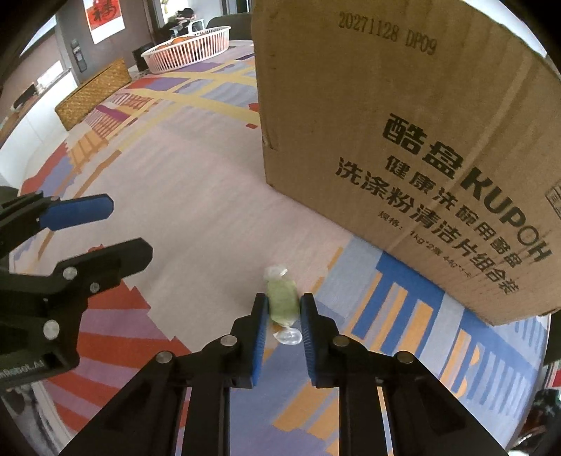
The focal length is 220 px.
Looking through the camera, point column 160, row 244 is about 147 mm away.
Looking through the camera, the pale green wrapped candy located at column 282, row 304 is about 117 mm away.
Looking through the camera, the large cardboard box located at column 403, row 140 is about 68 mm away.
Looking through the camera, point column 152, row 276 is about 136 mm away.
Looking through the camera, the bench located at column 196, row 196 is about 165 mm away.
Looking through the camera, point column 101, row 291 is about 67 mm away.
